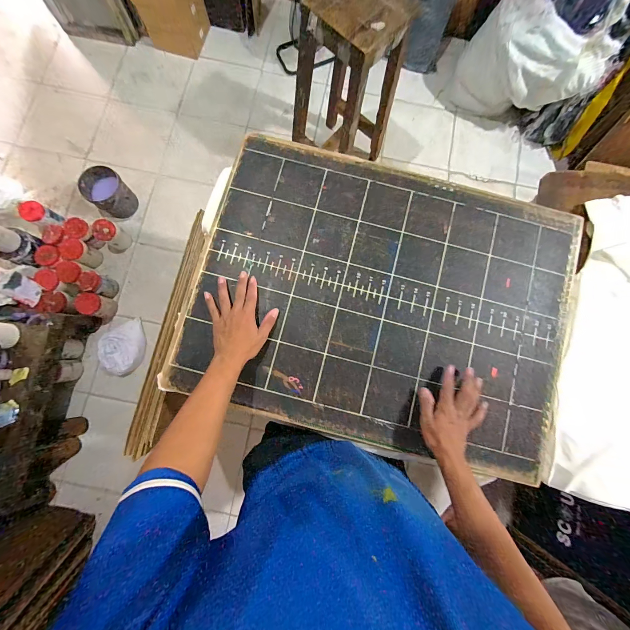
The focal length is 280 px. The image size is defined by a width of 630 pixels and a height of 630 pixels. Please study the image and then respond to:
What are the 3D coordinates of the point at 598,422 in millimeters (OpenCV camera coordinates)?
(711, 269, 702)

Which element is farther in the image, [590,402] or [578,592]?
[578,592]

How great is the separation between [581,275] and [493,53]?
4.812 ft

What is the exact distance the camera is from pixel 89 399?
1.403 metres

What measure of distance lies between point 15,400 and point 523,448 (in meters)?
1.742

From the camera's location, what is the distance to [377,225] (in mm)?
618

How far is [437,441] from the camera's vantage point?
1.669ft

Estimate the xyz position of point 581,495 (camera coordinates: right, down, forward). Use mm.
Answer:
(582, 393, 610)

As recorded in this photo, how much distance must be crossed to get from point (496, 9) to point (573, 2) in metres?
0.352

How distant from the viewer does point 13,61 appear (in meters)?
1.651

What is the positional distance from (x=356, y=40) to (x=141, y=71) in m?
1.582

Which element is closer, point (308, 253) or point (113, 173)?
point (308, 253)

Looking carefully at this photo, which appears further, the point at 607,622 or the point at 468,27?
the point at 468,27

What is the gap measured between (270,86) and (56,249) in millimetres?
1505

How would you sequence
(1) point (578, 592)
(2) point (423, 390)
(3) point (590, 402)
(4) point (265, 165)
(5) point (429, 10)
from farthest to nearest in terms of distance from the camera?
(5) point (429, 10), (1) point (578, 592), (3) point (590, 402), (4) point (265, 165), (2) point (423, 390)

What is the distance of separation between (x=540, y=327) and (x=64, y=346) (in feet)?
5.806

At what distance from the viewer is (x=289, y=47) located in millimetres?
1671

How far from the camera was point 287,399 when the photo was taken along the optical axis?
0.565 metres

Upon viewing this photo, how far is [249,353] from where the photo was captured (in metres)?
0.517

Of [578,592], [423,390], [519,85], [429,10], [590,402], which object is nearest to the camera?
[423,390]

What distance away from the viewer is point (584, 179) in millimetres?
715

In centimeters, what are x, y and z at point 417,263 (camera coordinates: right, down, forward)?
(22.5, -11.3, 61.2)

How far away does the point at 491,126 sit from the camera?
66.16 inches
